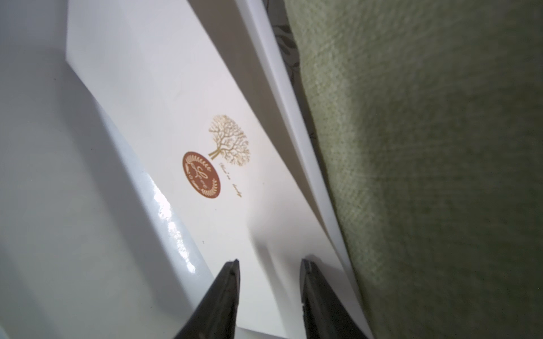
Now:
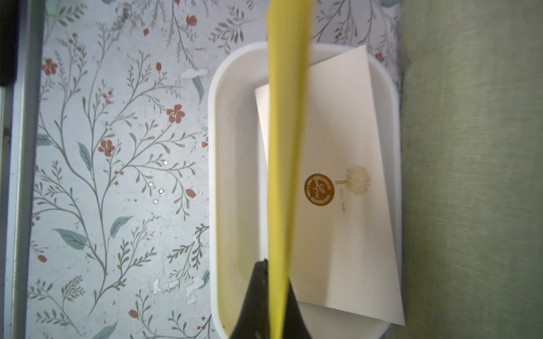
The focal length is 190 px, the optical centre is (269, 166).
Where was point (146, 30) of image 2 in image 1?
out of view
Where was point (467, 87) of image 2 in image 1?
out of view
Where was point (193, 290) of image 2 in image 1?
out of view
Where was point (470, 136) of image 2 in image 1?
out of view
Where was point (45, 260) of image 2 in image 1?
out of view
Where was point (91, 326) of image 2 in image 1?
out of view
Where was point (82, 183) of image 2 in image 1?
out of view
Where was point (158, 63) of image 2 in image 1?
out of view
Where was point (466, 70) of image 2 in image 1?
out of view
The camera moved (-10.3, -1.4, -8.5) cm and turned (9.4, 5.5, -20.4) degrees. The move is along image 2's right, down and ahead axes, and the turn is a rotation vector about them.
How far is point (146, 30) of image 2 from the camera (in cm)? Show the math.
Match in image 1: out of view, so can't triangulate
Depth ≈ 20.6 cm
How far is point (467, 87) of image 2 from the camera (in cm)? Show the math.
Match in image 1: out of view, so can't triangulate
Depth ≈ 14.2 cm
